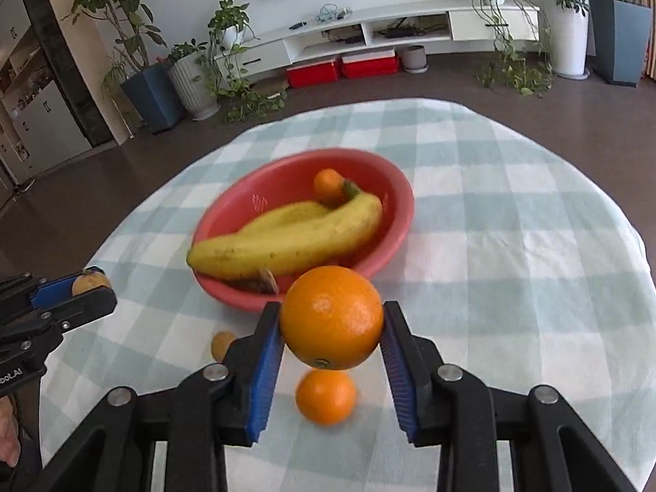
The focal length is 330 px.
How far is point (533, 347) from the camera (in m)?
0.183
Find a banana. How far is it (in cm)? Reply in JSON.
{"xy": [295, 248], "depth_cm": 22.2}
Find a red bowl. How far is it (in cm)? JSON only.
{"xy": [279, 182], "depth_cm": 33.9}
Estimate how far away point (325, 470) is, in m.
0.166
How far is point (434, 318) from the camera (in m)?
0.226
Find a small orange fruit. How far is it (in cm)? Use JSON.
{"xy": [330, 318], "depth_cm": 9.7}
